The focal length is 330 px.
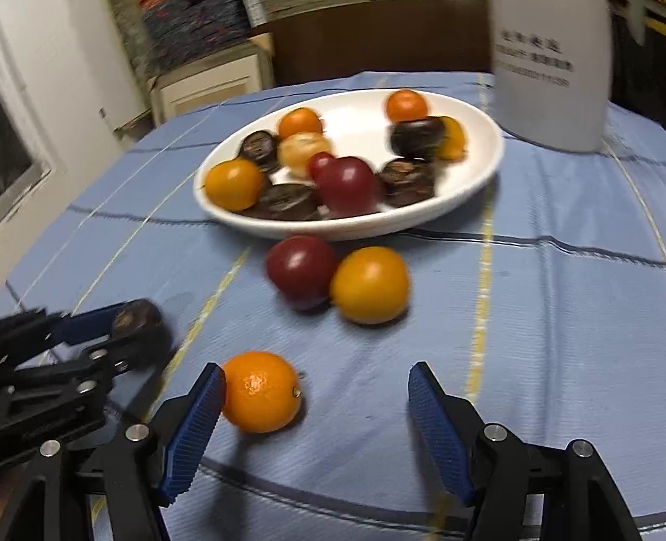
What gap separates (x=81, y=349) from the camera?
0.612 feet

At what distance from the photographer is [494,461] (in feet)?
0.209

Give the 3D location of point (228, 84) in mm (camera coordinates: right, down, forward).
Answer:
(-395, -725, 1071)

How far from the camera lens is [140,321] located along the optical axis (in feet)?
0.527

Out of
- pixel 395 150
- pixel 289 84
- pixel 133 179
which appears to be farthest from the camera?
pixel 289 84

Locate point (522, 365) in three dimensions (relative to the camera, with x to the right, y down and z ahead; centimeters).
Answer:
(9.0, 4.4, 13.1)

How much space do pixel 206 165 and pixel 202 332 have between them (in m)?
0.164

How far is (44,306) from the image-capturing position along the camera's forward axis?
9.72 inches

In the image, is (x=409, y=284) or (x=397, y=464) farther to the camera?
(x=409, y=284)

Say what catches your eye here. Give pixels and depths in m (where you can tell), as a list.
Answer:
- white plate [475, 172]
- orange fruit [370, 283]: 0.146 m
- red fruit [300, 270]: 0.158 m
- small orange [262, 398]: 0.119 m

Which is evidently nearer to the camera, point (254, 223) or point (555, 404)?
point (555, 404)

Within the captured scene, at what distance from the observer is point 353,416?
0.134 meters

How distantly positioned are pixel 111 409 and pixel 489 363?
214 millimetres

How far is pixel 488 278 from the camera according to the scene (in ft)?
0.561

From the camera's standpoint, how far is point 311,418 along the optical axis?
13.6 cm

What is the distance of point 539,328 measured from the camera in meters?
0.141

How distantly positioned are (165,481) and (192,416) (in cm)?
2.6

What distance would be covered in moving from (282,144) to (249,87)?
1.023m
